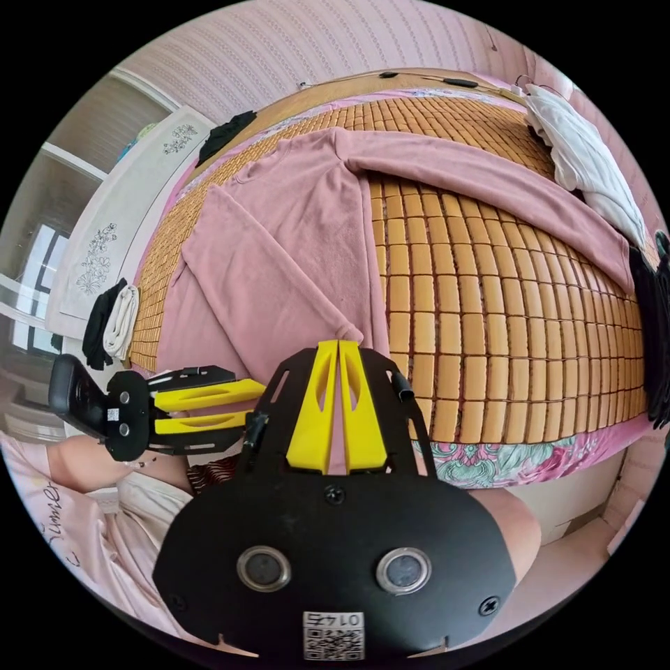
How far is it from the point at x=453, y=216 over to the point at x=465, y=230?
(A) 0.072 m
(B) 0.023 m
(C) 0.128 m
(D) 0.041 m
(B) 0.023 m
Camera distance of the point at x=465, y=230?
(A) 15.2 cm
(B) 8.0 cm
(A) 15.2 cm
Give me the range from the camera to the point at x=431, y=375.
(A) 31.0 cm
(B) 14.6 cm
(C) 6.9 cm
(B) 14.6 cm
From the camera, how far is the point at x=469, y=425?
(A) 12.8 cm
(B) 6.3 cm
(A) 12.8 cm
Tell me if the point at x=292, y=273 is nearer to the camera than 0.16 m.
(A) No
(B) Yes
(A) No
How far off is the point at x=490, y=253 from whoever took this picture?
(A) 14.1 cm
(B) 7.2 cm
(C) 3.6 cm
(A) 14.1 cm
